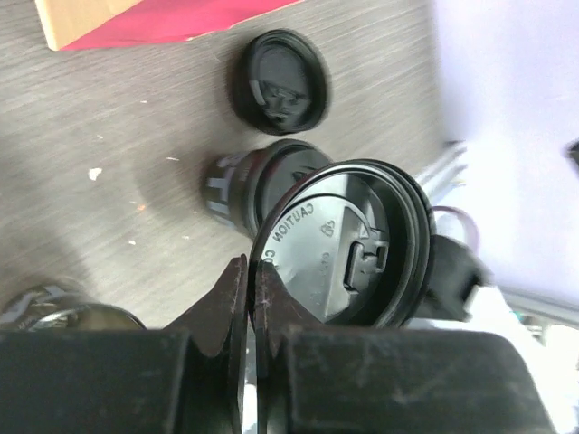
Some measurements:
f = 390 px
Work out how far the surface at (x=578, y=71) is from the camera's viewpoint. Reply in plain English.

The image puts the surface at (x=578, y=71) at a depth of 51.6 centimeters.

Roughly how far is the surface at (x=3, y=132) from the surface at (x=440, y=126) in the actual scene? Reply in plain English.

The Euclidean distance from the surface at (x=3, y=132) to the surface at (x=440, y=126) measures 56.9 centimeters.

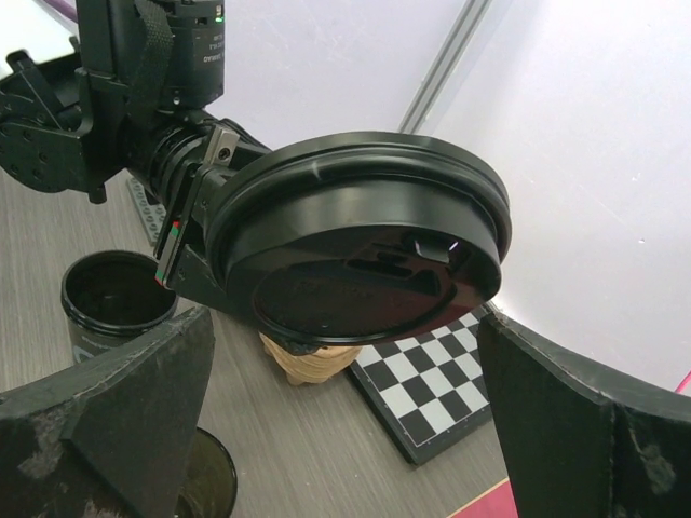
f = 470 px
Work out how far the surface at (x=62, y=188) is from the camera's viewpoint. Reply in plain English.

The image puts the surface at (x=62, y=188) at a depth of 27.5 centimeters.

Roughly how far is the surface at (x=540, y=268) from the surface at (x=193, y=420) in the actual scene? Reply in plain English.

The Euclidean distance from the surface at (x=540, y=268) to the surface at (x=193, y=420) measures 72.5 centimeters.

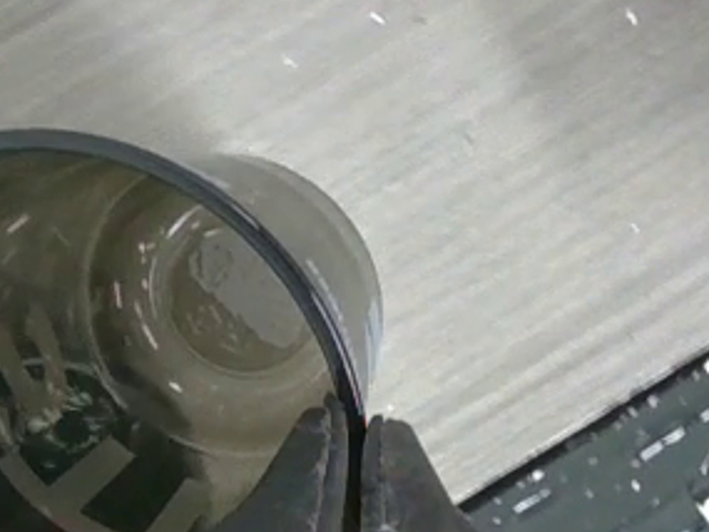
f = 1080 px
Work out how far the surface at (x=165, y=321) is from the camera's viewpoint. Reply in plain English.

The image puts the surface at (x=165, y=321) at a depth of 23.3 centimeters.

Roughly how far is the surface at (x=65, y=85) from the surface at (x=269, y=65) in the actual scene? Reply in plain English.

The Euclidean distance from the surface at (x=65, y=85) to the surface at (x=269, y=65) measures 6.9 centimeters.

